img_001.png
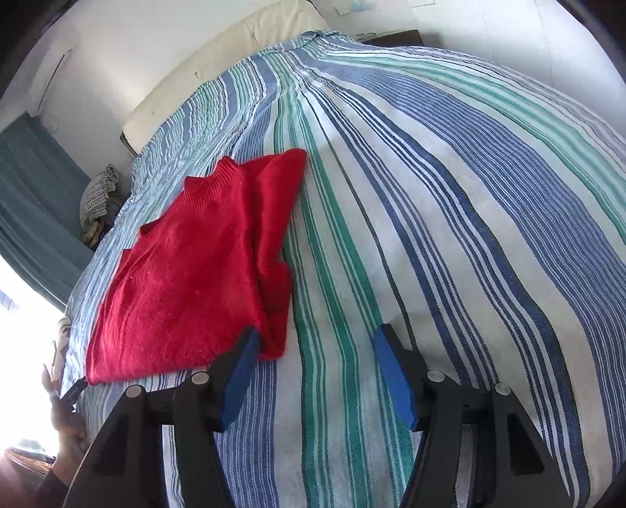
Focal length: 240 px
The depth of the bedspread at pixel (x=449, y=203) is 108 millimeters.
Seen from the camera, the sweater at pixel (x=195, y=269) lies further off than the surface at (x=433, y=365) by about 89 millimeters.
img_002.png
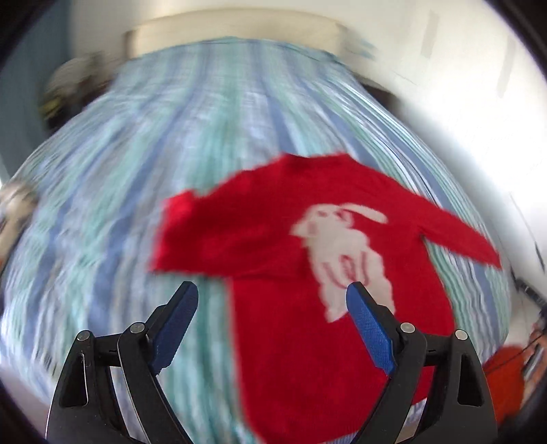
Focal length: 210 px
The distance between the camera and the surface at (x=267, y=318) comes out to 225 millimeters.
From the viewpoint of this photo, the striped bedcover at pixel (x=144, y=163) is 387 millimeters away.
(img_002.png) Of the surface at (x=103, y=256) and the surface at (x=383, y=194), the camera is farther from the surface at (x=383, y=194).
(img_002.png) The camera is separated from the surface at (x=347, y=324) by 222 millimeters.
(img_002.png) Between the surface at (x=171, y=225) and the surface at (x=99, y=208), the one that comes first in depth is the surface at (x=171, y=225).
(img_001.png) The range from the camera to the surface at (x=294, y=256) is 151 millimeters.
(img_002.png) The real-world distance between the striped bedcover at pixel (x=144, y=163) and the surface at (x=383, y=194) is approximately 505 millimeters.
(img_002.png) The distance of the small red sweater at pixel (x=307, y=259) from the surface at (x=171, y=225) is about 185 millimeters.
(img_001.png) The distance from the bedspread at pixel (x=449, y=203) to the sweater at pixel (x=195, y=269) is 177 millimeters.
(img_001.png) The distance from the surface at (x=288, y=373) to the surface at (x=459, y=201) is 122 millimeters.
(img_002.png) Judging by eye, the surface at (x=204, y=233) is 262 millimeters from the camera.
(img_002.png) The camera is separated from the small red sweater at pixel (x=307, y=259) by 275 millimeters.
